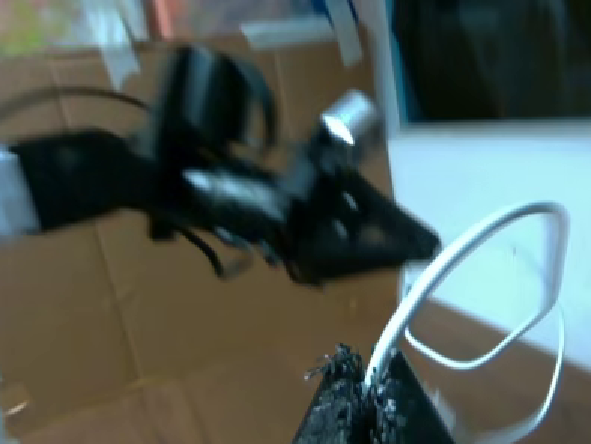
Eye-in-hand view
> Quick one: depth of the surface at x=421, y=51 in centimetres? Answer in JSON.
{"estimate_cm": 92.4}
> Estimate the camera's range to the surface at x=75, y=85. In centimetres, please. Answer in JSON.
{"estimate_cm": 84.5}
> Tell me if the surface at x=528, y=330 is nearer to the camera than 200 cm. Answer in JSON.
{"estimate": true}
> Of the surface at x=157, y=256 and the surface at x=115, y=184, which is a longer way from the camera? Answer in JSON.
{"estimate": "surface at x=157, y=256"}
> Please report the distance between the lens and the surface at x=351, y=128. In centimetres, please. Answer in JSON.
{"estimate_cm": 34.6}
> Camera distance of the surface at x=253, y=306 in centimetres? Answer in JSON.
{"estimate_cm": 101.6}
